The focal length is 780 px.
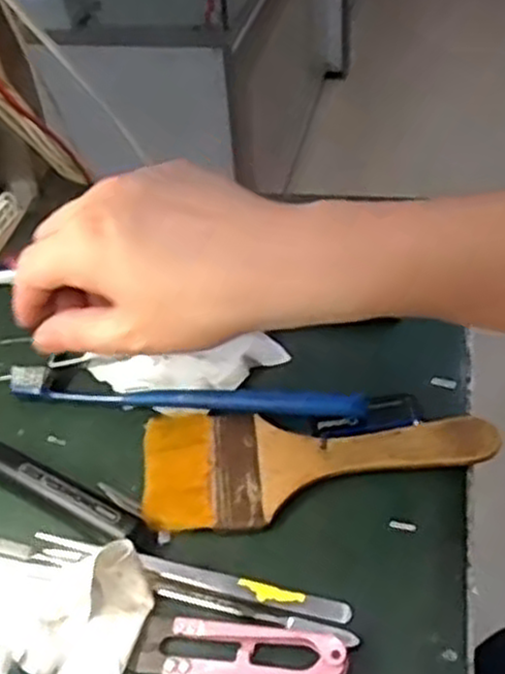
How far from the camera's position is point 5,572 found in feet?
1.134

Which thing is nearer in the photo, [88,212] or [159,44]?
[88,212]

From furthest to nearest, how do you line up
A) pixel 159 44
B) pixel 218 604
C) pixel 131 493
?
pixel 159 44 → pixel 131 493 → pixel 218 604

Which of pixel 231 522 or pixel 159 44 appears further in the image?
pixel 159 44

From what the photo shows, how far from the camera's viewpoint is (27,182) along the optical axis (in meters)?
0.550

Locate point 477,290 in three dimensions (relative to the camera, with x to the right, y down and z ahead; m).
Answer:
(0.087, -0.018, 0.305)

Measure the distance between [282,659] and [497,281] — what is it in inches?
6.56

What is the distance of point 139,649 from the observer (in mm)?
317

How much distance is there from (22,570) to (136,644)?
6.4 centimetres

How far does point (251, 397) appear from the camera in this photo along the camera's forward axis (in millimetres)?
395

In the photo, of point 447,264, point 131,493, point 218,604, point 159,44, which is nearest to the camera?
point 447,264

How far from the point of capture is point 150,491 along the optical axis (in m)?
0.370

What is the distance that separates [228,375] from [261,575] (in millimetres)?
113

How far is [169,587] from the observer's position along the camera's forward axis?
1.093ft

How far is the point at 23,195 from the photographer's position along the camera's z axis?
554 millimetres

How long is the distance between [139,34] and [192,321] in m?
0.956

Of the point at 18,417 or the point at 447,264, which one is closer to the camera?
the point at 447,264

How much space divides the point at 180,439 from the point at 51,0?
95.6cm

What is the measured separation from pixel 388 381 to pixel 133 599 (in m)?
0.170

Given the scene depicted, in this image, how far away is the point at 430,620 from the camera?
0.318 m

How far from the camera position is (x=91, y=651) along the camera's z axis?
1.039 feet

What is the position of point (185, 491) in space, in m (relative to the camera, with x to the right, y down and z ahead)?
(-0.031, 0.071, 0.364)

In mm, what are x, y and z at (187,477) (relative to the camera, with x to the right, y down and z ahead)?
(-30, 65, 370)
